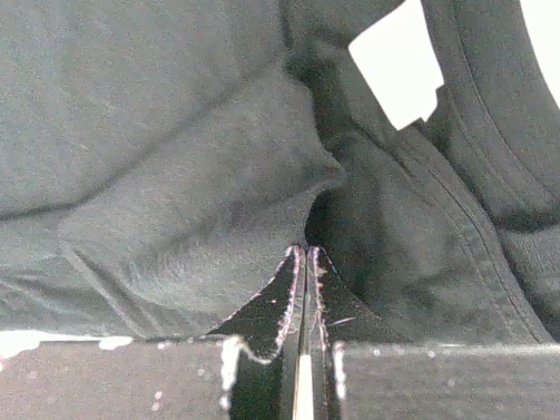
At what distance from the camera does the surface at x=67, y=70 appear?
~9.4 inches.
camera-to-surface at x=45, y=25 minus camera-to-surface at x=452, y=23?
~3.4 inches.
Compute the depth of the surface at x=490, y=300 in camera coordinates.
~6.5 inches.
